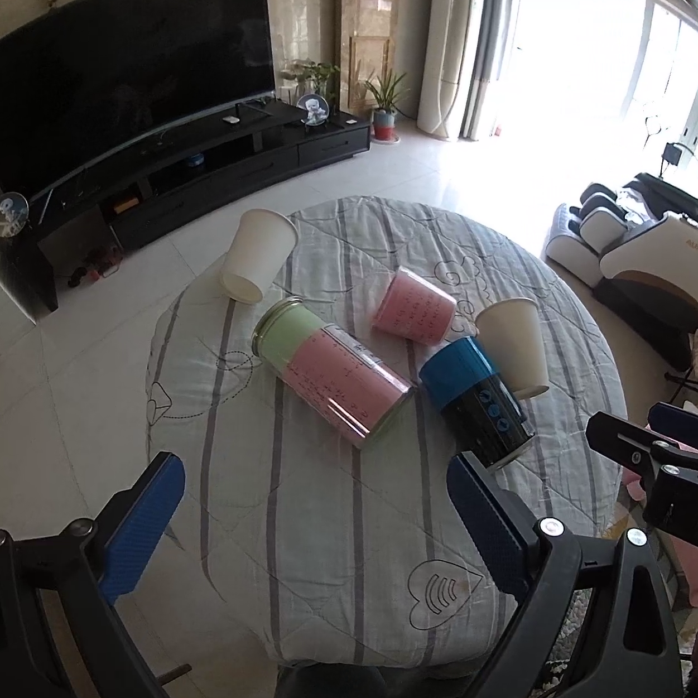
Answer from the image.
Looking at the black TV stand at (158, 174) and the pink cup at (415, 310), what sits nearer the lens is the pink cup.
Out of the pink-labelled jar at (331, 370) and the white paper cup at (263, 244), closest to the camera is the pink-labelled jar.
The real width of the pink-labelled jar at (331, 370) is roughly 0.062 meters.
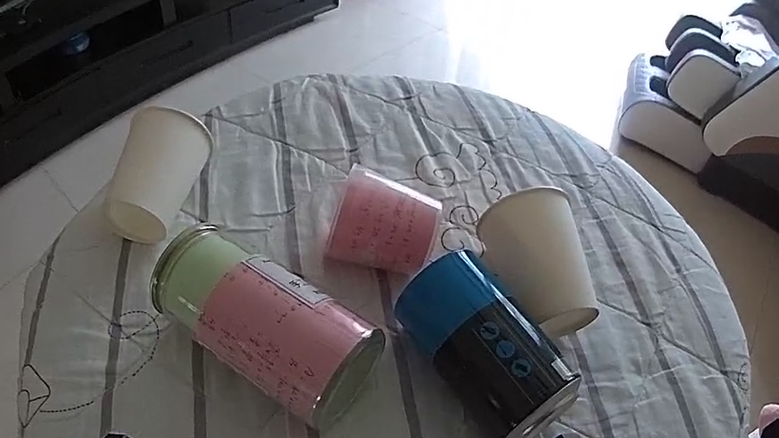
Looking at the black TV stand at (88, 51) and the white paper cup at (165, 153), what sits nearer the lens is the white paper cup.
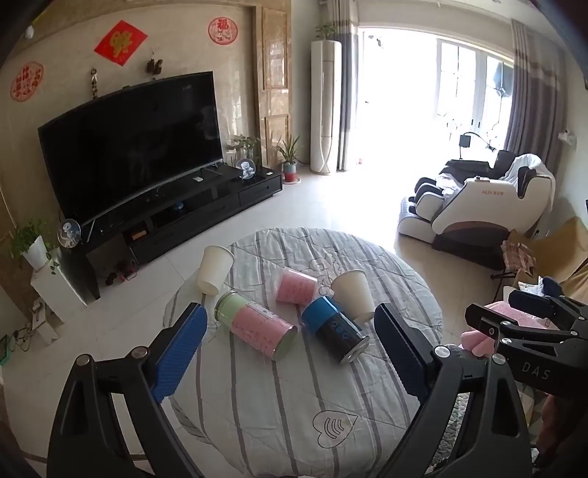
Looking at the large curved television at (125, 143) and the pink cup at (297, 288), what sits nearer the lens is the pink cup.
